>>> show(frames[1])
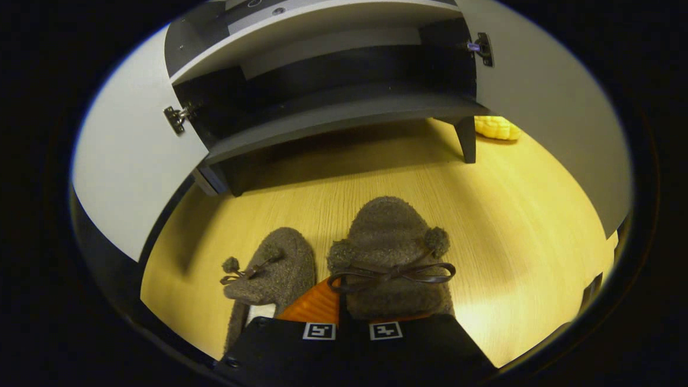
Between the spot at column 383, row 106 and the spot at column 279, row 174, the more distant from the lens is the spot at column 279, row 174.
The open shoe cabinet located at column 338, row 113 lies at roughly 25 cm from the camera.
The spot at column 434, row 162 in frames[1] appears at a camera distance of 30 cm.
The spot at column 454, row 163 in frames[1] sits 29 cm from the camera.
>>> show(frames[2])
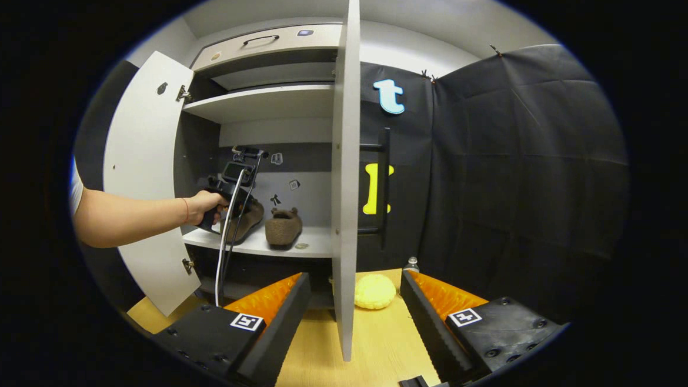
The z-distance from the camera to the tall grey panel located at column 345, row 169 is 16 cm.
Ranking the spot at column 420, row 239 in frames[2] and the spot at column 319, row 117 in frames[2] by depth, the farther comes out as the spot at column 420, row 239 in frames[2].
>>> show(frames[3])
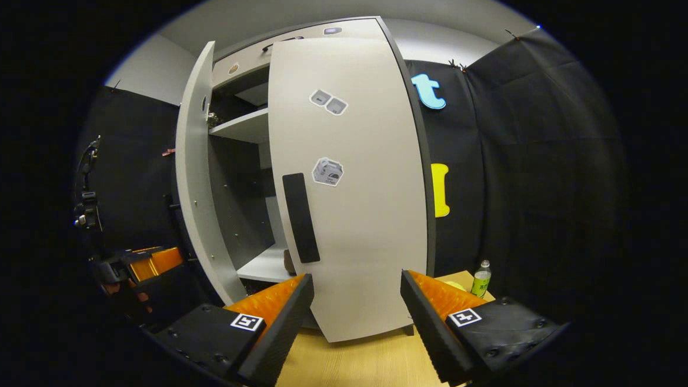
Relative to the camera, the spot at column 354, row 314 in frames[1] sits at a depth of 8 cm.
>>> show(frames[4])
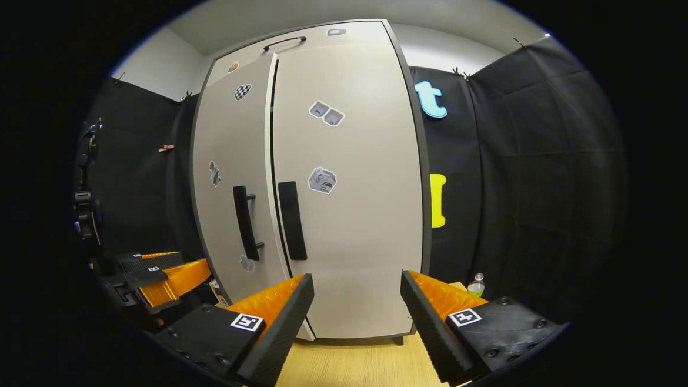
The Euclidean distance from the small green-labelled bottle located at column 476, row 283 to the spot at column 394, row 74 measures 75 cm.
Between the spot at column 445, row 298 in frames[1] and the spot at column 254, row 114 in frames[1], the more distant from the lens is the spot at column 254, row 114 in frames[1].
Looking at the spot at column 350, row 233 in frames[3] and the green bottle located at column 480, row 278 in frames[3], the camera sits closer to the spot at column 350, row 233 in frames[3].
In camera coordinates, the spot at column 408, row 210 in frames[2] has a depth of 111 cm.
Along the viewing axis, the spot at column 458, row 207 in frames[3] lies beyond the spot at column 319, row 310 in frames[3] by 58 cm.
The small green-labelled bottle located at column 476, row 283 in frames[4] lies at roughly 47 cm from the camera.
